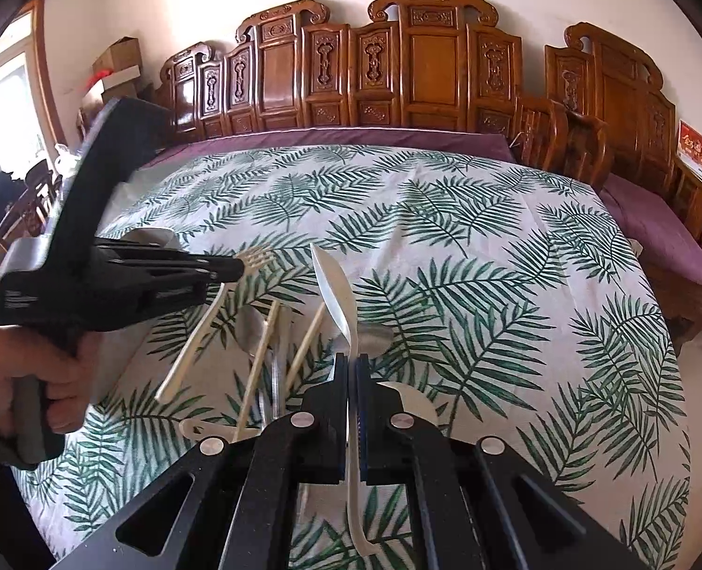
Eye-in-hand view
From the lens, the surface at <387, 119> is about 103cm away.
Measured in 3D, the distance from the surface at <137, 190> to the surface at <387, 339> is 78cm.
The distance of the surface at <227, 391> from the surface at <448, 232> is about 27cm.
From the camera's viewpoint, the closer of the surface at <387, 339> and the surface at <137, 190> is the surface at <387, 339>.
Comparing the surface at <448, 232> with the surface at <227, 391>, the object at greater depth is the surface at <448, 232>.
